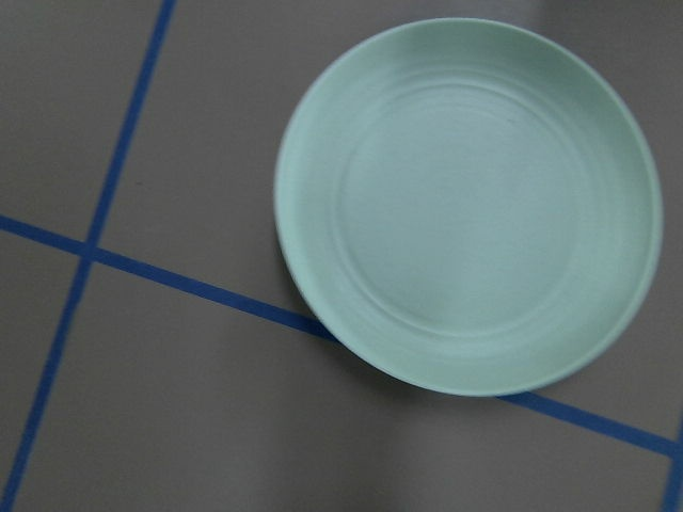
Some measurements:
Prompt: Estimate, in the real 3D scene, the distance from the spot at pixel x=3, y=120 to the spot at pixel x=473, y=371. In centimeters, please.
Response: Around 37.9 centimetres

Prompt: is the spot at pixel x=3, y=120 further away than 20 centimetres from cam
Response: Yes

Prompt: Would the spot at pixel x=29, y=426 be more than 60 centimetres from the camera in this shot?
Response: No

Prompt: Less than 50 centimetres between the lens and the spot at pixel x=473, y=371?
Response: Yes

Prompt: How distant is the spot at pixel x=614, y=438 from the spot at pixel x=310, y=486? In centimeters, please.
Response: Around 19.5 centimetres

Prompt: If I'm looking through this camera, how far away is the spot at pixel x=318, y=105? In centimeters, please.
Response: Around 31.4 centimetres

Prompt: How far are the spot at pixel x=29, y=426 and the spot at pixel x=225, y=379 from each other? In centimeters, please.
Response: Around 14.3 centimetres

